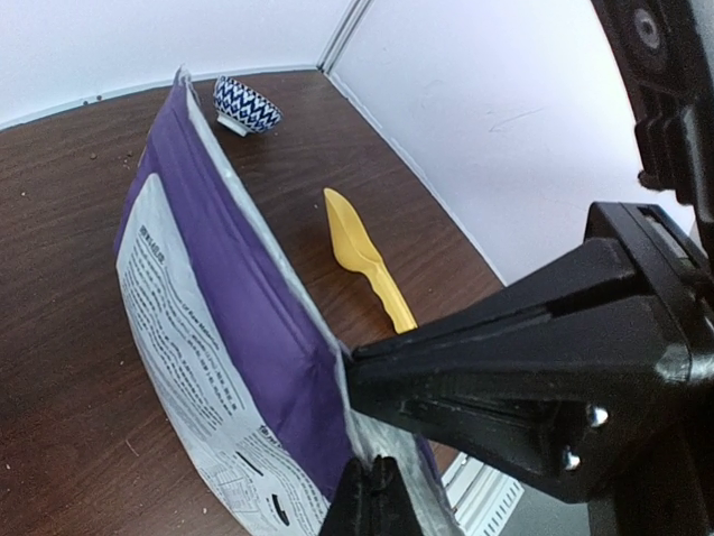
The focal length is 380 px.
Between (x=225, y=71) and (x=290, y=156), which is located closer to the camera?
(x=290, y=156)

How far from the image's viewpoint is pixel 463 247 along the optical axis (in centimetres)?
65.6

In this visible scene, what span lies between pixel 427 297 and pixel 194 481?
395 mm

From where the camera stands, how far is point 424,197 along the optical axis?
0.67 m

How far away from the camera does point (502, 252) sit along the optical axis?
0.70m

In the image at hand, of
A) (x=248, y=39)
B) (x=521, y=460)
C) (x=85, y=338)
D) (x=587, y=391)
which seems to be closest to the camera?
(x=587, y=391)

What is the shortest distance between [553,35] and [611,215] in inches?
22.82

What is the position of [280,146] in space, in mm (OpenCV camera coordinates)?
(-121, -192, 568)

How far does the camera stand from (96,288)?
334mm

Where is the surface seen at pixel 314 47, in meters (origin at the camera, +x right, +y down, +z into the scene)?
(-0.094, -0.476, 0.719)

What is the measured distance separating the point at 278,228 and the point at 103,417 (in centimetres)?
31.1

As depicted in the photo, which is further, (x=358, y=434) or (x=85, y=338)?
(x=85, y=338)

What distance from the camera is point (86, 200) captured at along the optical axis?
0.37 metres

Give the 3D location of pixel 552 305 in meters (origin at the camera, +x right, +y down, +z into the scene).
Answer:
(0.047, 0.009, 0.083)

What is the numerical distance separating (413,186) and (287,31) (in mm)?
395

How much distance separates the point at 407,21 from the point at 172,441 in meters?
0.77

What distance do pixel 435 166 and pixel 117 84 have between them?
602 millimetres

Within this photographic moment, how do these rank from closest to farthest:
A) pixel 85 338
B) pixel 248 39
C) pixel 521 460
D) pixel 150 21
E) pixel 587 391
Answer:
pixel 587 391
pixel 521 460
pixel 85 338
pixel 150 21
pixel 248 39

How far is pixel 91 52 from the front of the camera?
39.2 centimetres

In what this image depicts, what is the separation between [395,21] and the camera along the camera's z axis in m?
0.65

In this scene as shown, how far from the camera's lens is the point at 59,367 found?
27.8 cm

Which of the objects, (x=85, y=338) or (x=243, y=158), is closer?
(x=85, y=338)

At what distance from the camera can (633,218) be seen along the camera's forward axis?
0.313 feet
